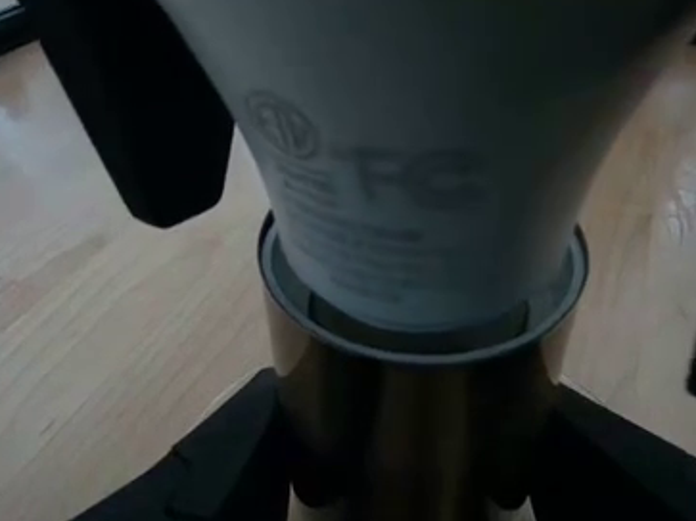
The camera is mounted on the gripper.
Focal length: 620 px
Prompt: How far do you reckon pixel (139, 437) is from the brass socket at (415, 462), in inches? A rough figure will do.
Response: ~4 inches

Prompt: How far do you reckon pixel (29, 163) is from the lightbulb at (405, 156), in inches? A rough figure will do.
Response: ~10 inches

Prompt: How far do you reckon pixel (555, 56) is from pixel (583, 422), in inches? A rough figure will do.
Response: ~2 inches

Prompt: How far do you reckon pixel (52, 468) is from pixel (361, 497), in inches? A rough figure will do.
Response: ~4 inches

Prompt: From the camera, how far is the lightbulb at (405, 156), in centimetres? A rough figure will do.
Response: ~5 centimetres

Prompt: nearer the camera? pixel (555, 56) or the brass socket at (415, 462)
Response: pixel (555, 56)

